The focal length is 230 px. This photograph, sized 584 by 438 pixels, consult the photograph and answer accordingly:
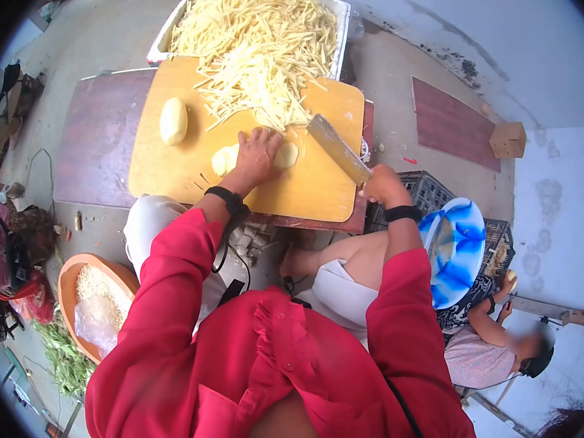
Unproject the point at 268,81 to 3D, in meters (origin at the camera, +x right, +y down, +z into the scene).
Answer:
(-0.062, -0.337, 0.476)

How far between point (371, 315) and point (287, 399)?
0.241m

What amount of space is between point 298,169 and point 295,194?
6.0cm

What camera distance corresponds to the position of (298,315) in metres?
0.299

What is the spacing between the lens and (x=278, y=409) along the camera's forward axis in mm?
154

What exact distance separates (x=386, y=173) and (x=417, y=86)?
938 mm

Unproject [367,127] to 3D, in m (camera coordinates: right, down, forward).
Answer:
(0.219, -0.271, 0.596)

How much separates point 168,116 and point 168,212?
247 millimetres

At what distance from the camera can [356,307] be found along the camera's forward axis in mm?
392

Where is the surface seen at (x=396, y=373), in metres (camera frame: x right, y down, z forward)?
(0.125, 0.189, 0.204)

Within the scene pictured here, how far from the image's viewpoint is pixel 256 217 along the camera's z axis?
549mm

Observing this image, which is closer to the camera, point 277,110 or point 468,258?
point 277,110

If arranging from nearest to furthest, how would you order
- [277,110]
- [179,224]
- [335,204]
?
[179,224], [277,110], [335,204]

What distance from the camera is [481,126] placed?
1024mm

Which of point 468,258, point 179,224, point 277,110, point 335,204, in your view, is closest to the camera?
point 179,224

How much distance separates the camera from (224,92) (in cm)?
48.3

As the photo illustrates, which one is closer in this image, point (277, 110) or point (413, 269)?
point (413, 269)

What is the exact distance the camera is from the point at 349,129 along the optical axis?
56.6cm

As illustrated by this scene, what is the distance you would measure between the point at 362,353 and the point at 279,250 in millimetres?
614

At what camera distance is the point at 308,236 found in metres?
0.828

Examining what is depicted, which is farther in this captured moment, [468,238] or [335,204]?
[468,238]

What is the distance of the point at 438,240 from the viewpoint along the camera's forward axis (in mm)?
712

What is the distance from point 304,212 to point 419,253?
0.978ft
